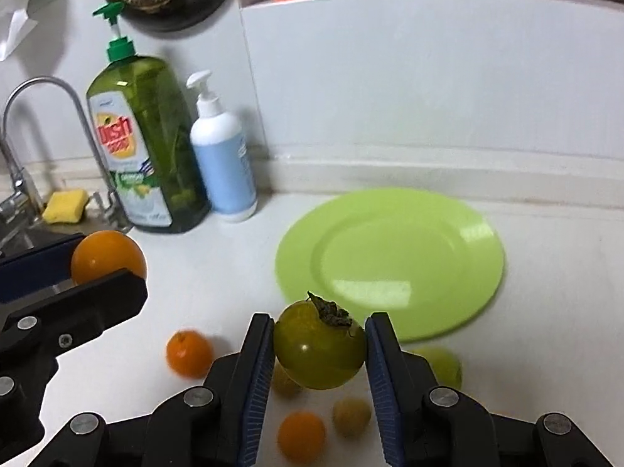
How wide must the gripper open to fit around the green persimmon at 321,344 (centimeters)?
3.0 centimeters
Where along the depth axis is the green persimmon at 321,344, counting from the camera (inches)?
4.3 inches
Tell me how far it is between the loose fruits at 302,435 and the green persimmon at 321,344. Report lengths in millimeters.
147 millimeters
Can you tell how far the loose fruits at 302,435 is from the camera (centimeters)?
21.6 centimeters
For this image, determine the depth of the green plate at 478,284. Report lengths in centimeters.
31.6 centimeters
